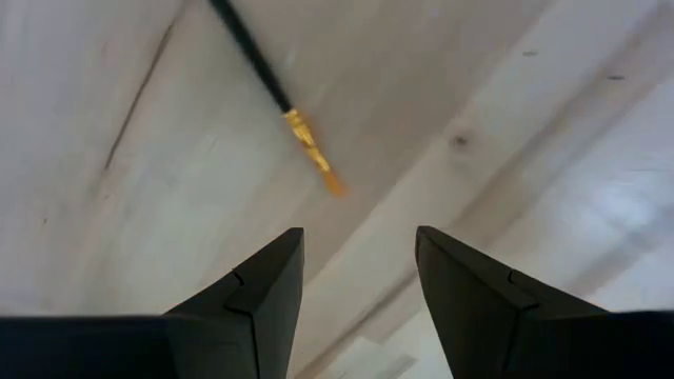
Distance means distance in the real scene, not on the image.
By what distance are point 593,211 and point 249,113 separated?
151 millimetres

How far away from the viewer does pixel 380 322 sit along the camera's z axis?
17.5cm

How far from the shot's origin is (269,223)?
5.52 inches

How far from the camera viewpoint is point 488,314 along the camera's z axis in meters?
0.07

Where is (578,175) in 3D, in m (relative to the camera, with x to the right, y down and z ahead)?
(0.100, -0.005, 0.139)

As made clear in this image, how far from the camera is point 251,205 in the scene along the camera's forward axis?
13.5cm

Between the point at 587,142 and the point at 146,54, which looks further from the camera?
the point at 587,142

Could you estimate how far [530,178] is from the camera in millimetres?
138

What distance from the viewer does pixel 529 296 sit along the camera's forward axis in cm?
6.5

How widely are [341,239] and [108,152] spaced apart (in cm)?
9.4

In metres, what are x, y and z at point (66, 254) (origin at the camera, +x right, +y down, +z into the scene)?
(-0.111, 0.028, 0.141)

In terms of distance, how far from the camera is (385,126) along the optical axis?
12.3cm

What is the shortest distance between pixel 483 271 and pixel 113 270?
14.8cm

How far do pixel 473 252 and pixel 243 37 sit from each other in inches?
3.58

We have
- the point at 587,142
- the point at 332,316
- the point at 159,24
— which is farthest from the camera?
the point at 332,316

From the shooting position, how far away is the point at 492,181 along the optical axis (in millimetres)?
138

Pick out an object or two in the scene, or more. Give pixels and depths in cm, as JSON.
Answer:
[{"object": "thin brush", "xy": [276, 95], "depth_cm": 11.4}]

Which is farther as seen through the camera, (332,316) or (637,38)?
(332,316)
